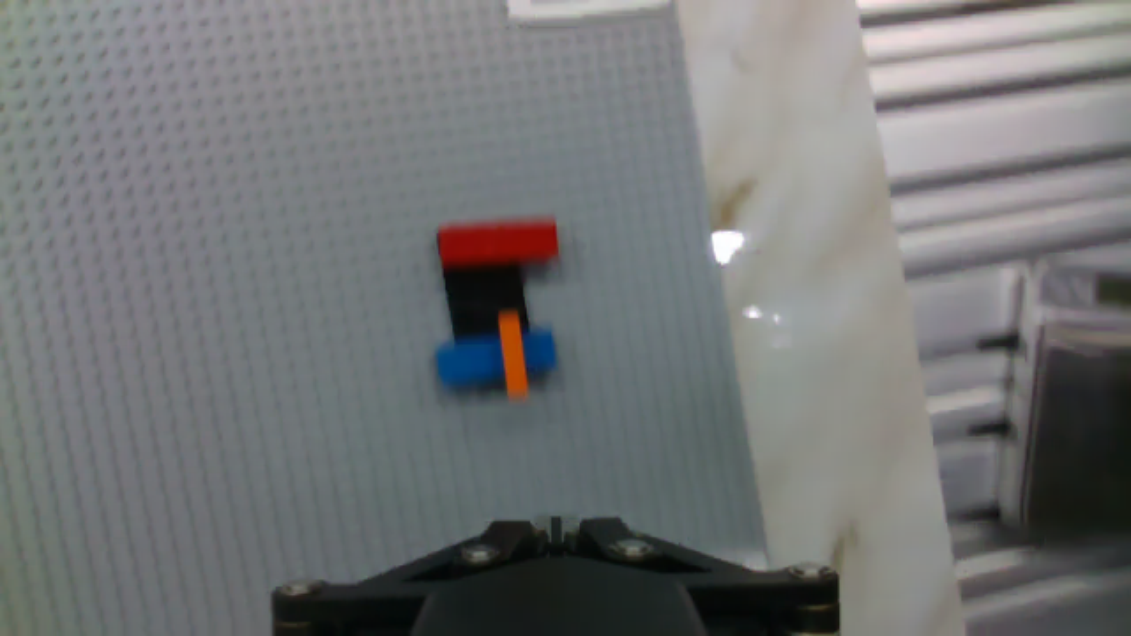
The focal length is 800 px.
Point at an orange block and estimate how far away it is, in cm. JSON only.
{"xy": [508, 317], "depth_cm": 33.0}
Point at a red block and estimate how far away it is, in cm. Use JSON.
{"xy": [500, 241], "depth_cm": 32.8}
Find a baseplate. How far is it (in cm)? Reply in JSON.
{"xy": [253, 140], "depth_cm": 32.5}
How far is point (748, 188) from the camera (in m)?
0.352
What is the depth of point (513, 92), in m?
0.339
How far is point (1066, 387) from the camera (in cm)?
36.1
